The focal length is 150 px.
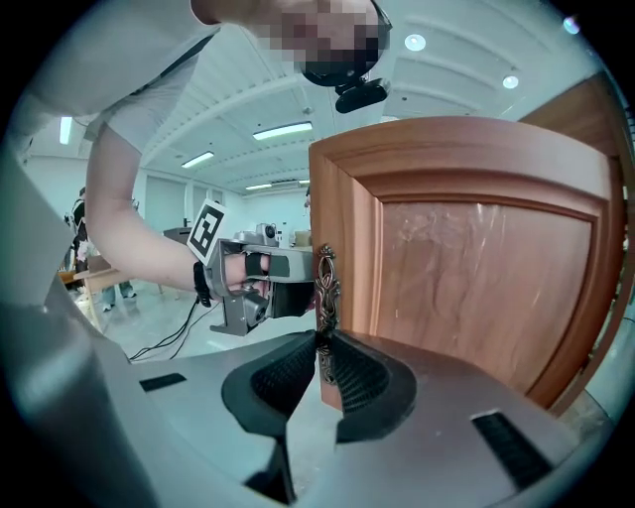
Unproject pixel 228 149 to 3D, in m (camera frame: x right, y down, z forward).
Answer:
(-2.460, -2.825, 3.104)

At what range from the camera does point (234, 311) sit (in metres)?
0.163

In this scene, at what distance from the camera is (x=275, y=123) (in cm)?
249.6

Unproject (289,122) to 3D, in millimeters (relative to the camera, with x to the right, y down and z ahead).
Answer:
(-681, -2832, 2525)

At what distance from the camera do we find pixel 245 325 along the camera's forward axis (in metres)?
0.163

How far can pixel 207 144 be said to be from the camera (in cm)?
263.3

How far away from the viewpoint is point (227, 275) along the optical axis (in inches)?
6.35

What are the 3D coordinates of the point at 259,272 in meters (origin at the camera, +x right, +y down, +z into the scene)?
(-0.071, 0.020, 0.163)

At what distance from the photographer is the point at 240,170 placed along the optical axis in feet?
14.532

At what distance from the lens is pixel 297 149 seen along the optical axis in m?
3.679

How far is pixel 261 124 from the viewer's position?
2.445m

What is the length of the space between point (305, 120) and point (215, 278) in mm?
3730

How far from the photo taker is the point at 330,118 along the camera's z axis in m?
2.498

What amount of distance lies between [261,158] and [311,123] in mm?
2055
